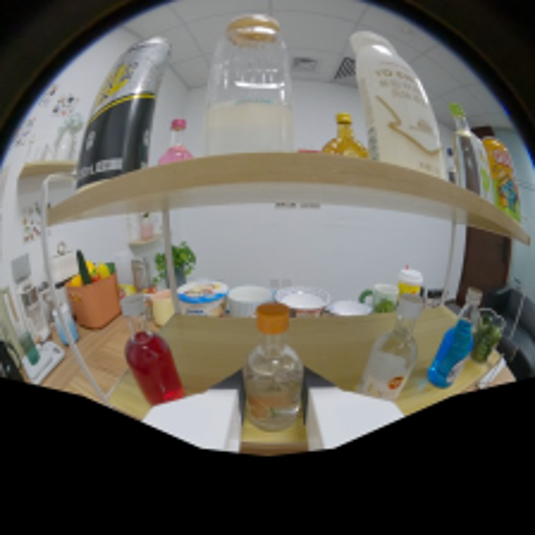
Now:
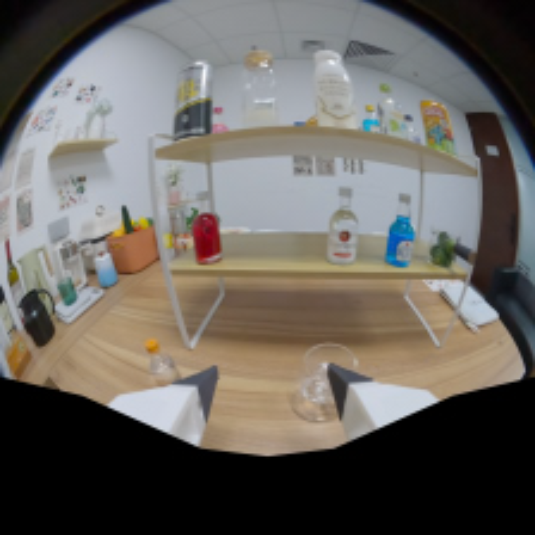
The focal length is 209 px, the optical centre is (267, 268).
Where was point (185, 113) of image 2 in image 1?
[93, 129]
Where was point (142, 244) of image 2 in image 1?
[102, 297]
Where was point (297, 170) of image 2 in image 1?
[279, 205]
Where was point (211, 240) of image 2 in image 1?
[159, 382]
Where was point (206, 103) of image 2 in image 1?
[140, 105]
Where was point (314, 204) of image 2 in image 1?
[297, 239]
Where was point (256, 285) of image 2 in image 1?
hidden
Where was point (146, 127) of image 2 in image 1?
hidden
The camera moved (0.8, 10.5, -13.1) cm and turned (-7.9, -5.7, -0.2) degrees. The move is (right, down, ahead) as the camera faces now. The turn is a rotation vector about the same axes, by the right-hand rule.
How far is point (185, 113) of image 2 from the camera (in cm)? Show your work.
In image 1: (93, 129)
Lens distortion: too large to triangulate
Estimated depth ~ 19.3 cm
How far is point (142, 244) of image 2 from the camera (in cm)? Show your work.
In image 1: (102, 297)
Lens distortion: too large to triangulate
Estimated depth ~ 66.7 cm
